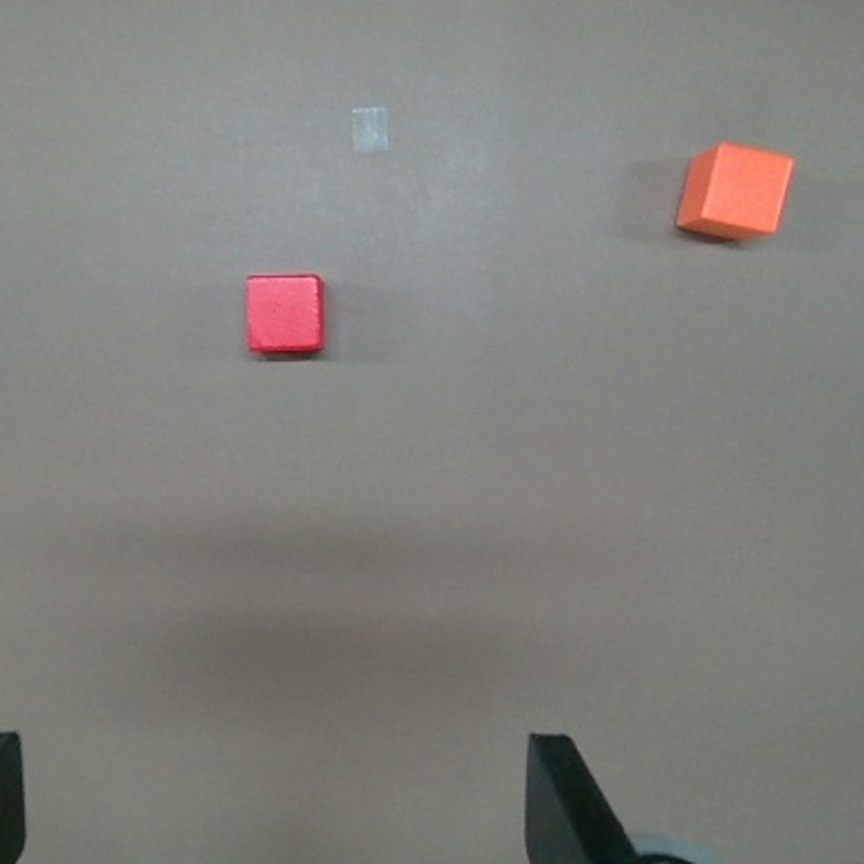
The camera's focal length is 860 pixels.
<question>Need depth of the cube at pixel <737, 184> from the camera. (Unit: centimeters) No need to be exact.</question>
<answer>That's 55 centimeters.</answer>
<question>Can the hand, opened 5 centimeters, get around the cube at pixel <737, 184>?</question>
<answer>No</answer>
